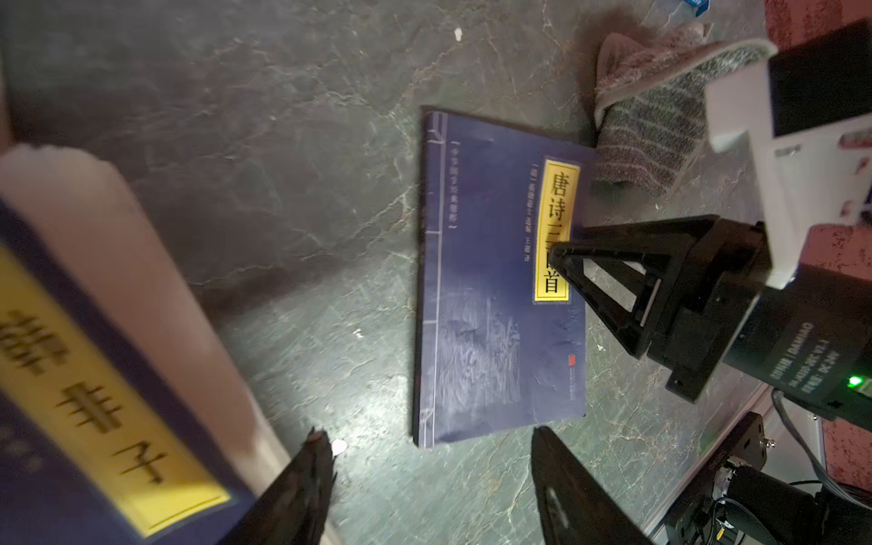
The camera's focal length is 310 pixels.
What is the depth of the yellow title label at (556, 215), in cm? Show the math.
Actual size ≈ 9.5 cm
Edge pixels: (549, 301), (561, 162)
Size in the image = √((561 - 549)² + (301 - 162)²) = 140 px
Depth = focal length · actual size / size in the image = 310 · 9.5 / 140 = 21.0 cm
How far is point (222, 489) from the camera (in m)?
0.096
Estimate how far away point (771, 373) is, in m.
0.145
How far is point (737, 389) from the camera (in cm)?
37.3
